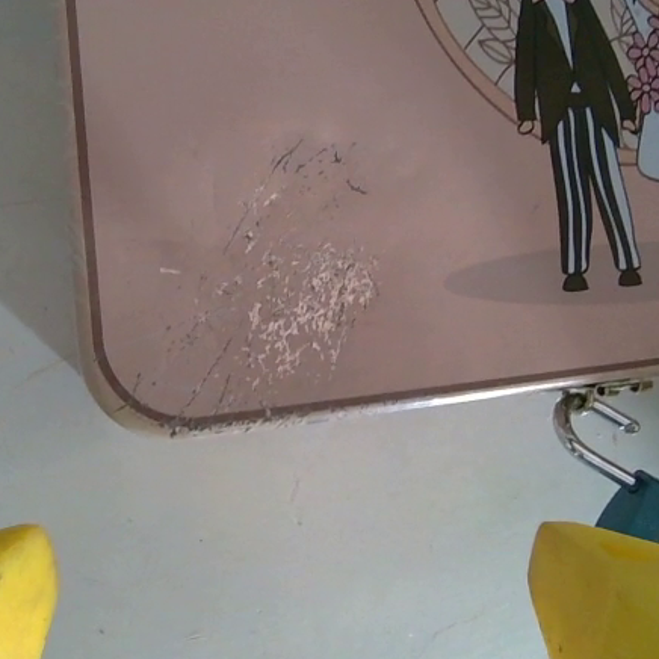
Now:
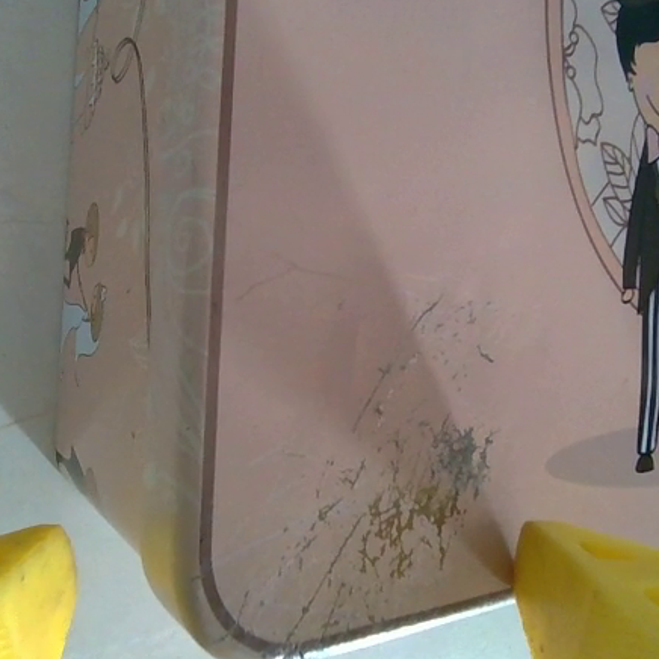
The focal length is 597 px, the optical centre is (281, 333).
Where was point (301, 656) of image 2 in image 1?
[197, 429]
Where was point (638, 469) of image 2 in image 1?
[566, 288]
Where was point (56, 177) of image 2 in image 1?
[64, 163]
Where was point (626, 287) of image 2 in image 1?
[523, 120]
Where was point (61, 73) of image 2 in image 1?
[55, 83]
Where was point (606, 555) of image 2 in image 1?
on the gripper
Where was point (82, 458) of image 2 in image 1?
hidden
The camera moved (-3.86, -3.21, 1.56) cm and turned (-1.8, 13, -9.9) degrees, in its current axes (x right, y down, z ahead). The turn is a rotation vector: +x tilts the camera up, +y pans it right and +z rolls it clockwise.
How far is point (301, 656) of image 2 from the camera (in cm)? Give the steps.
In image 1: (197, 429)
Lens distortion: small
Corrected for the turn = (197, 429) rotated by (1.8, -13, 9.9) degrees = (38, 386)
Disparity in y = 386 - 656 = -270 px
Pixels from centre = 386 - 333 = 53 px
Depth = (focal length * move down - pixels from centre * move ahead) / disparity = (597 * (-3.21) - 53 * 1.56) / (-270) = (-1916.37 - 82.68) / (-270) = -1999.05 / (-270) = 7.4 cm
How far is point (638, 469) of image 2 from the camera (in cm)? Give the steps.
In image 1: (566, 288)
Lens distortion: small
Corrected for the turn = (566, 288) rotated by (1.8, -13, 9.9) degrees = (419, 308)
Disparity in x = 419 - 638 = -219 px
Pixels from centre = 419 - 281 = 138 px
Depth = (focal length * move right - pixels from centre * move ahead) / disparity = (597 * (-3.86) - 138 * 1.56) / (-219) = (-2304.42 - 215.28) / (-219) = -2519.7 / (-219) = 11.5 cm
